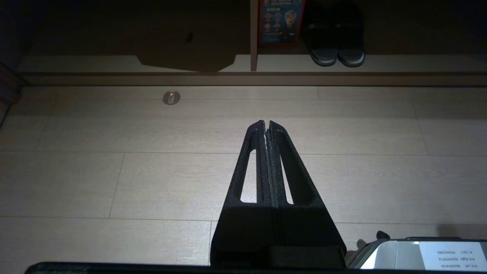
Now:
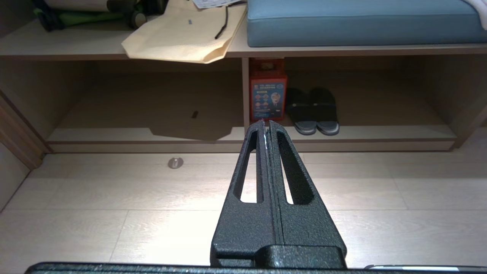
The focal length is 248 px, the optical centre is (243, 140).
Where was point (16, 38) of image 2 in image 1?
out of view
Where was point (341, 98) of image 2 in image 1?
[371, 16]
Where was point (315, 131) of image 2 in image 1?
[336, 61]
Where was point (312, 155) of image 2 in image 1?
[329, 90]
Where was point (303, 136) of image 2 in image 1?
[321, 67]
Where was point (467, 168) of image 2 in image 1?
out of view
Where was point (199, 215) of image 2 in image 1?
[201, 159]
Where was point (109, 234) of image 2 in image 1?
[108, 178]
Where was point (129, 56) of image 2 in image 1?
out of view
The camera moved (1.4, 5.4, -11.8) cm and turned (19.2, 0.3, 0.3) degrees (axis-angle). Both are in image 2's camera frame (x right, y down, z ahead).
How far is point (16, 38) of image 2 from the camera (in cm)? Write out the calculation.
Same point in image 1: out of view, so can't triangulate
Depth by eye ~ 79.2 cm
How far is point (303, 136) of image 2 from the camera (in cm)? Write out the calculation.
Same point in image 1: (321, 67)
Lens distortion: small
Without the rotation = (321, 67) rotated by (-19.2, -0.3, -0.3) degrees = (316, 152)
Parallax in y = 152 - 136 = 16 px
Pixels from centre = 152 - 140 = 12 px
Depth = (focal length * move down - pixels from centre * move ahead) / parallax = (248 * 5.4 - 12 * (-11.8)) / 16 = (1339.2 - (-141.6)) / 16 = 1480.8 / 16 = 92.5 cm
